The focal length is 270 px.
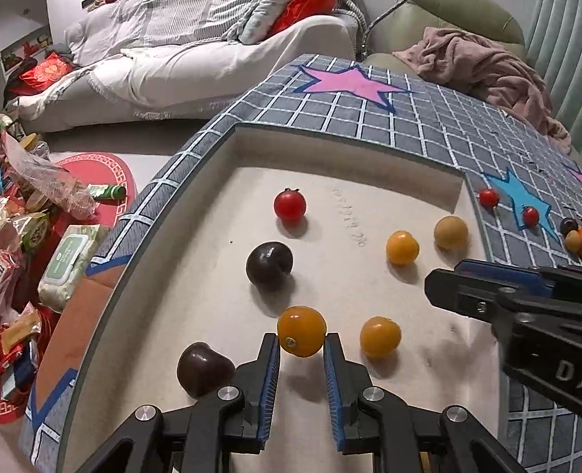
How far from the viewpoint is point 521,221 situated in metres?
0.219

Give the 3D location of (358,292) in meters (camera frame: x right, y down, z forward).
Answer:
(0.041, 0.033, 0.158)

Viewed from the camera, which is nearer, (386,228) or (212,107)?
(386,228)

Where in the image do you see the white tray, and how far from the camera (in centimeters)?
(343, 181), 22.5 centimeters

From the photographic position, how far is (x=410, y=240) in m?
0.161

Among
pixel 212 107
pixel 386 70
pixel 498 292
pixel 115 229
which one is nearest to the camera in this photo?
pixel 498 292

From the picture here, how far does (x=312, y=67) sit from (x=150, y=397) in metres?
0.546

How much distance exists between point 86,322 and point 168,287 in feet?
0.217

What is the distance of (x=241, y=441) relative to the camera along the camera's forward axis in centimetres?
6.0

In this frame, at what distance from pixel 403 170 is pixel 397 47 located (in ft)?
4.173

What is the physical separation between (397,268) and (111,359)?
0.182 metres

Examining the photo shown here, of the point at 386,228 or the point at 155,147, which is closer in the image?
the point at 386,228

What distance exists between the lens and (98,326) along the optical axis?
4.21 inches

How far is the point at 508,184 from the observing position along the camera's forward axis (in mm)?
261

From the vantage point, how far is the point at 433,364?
0.129 meters

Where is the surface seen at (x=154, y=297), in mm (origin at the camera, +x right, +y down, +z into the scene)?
(-84, 35, 149)

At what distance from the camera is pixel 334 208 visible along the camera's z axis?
20.4cm

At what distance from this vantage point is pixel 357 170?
0.225 m

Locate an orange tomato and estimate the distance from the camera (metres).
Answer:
(301, 331), 0.110 metres
